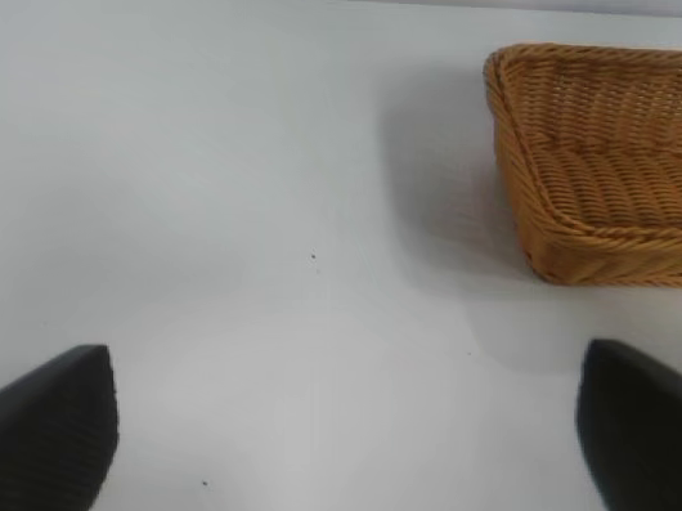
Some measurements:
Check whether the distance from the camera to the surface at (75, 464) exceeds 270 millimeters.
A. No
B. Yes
A

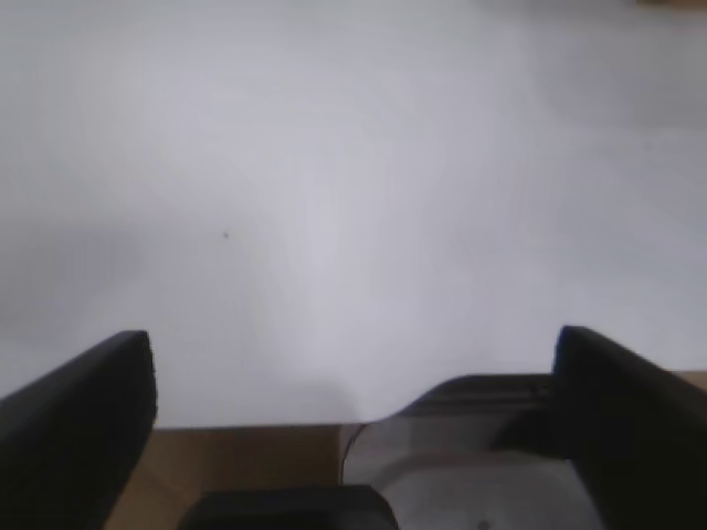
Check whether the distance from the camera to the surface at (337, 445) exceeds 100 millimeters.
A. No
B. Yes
B

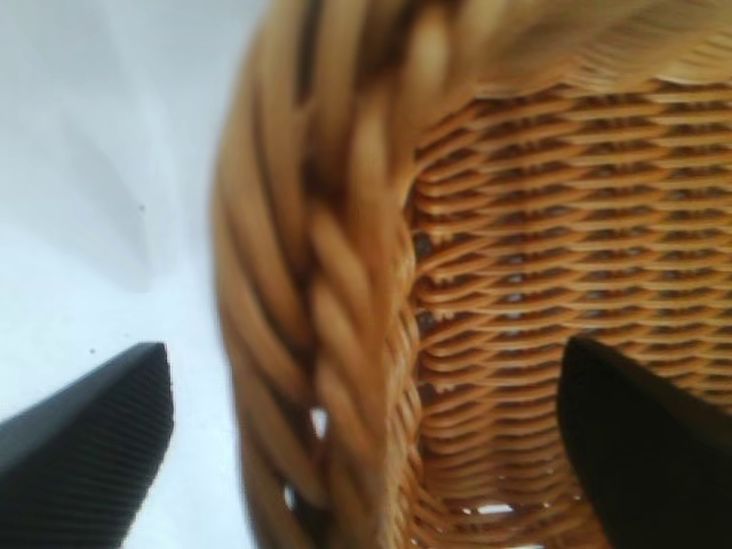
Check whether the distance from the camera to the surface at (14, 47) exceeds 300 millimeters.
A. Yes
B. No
B

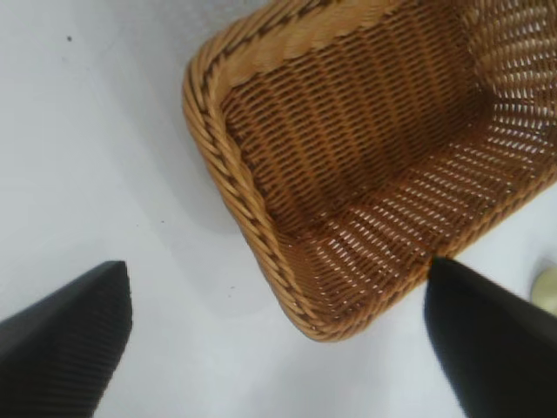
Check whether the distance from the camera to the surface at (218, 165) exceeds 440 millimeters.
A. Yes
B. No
B

